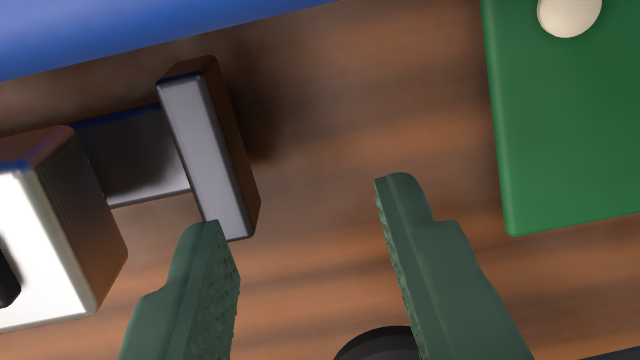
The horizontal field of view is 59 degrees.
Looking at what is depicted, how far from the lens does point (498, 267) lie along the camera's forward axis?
27.6cm

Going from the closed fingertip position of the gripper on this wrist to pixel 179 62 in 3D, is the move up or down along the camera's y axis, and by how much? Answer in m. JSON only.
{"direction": "up", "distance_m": 0.057}

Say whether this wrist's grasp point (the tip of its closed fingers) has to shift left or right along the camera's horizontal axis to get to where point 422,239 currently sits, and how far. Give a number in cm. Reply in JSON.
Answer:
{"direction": "right", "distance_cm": 2.4}

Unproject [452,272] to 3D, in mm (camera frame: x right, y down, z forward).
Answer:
(24, 17, 102)

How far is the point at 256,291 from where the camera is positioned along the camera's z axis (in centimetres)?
28.2

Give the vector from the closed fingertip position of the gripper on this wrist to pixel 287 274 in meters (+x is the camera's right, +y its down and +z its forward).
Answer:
(-0.012, 0.033, 0.126)

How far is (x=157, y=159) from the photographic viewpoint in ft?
0.74

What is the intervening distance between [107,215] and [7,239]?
0.04 metres

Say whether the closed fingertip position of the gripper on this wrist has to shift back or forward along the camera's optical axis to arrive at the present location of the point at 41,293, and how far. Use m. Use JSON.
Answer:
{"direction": "forward", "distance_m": 0.023}

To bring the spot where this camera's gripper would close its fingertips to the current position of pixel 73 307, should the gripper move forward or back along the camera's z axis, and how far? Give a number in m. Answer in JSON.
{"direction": "forward", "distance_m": 0.025}

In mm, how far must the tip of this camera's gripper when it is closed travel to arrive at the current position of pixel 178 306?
46

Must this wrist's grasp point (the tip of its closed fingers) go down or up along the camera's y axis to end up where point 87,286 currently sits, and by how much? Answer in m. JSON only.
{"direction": "down", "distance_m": 0.020}

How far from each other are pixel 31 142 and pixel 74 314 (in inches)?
2.16

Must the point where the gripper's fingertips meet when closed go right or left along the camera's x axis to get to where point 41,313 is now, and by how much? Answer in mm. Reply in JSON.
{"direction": "left", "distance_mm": 83}

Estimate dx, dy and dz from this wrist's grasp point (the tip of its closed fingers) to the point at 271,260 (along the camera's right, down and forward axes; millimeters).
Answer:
(-19, 25, 123)

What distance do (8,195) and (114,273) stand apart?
47 mm

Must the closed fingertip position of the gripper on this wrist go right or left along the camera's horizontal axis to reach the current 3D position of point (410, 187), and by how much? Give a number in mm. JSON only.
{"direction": "right", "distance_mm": 26}

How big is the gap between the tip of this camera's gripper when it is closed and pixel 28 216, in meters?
0.08

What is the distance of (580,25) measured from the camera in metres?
0.20

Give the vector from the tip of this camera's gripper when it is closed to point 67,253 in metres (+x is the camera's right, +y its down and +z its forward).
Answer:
(-0.072, 0.009, 0.019)
